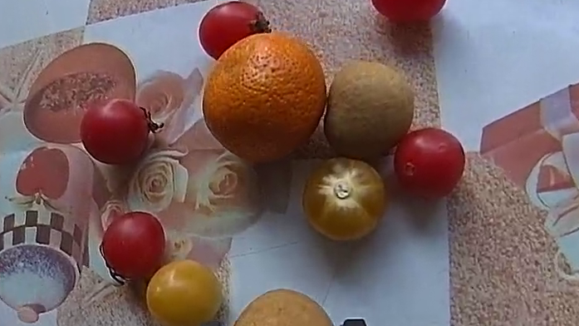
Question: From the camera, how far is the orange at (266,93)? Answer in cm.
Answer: approximately 12.9 cm

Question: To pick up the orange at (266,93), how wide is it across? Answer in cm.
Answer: approximately 3.6 cm

